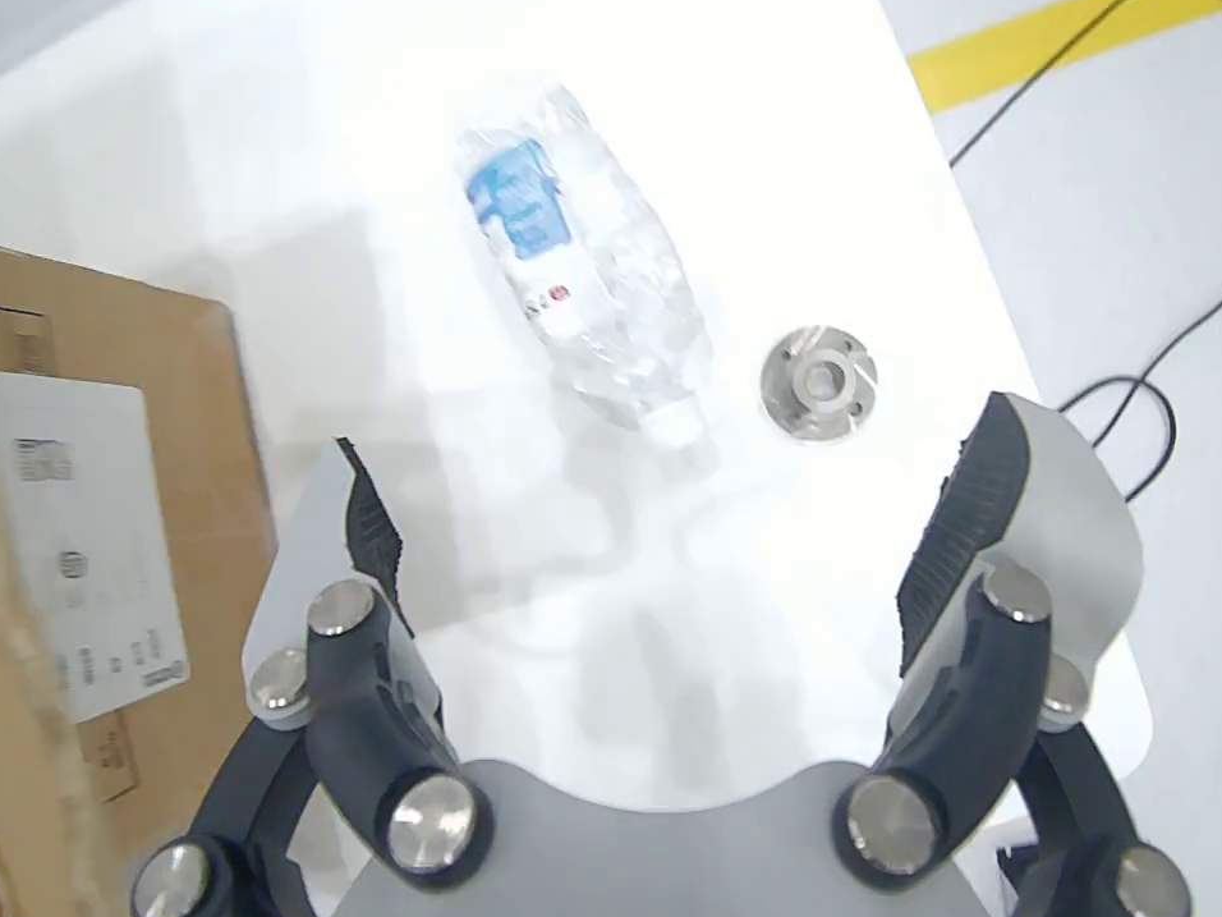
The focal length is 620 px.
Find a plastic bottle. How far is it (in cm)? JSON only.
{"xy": [580, 274], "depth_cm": 27.5}
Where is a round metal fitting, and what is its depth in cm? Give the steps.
Pixel: (818, 381)
Edges: (761, 383), (877, 383)
Size in the image = 877 − 761 = 116 px
True size ≈ 5.7 cm
Depth = focal length × true size / size in the image = 620 × 5.7 / 116 = 30.5 cm
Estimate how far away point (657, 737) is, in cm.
31.1
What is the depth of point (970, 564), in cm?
8.4
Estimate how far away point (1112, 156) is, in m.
0.846
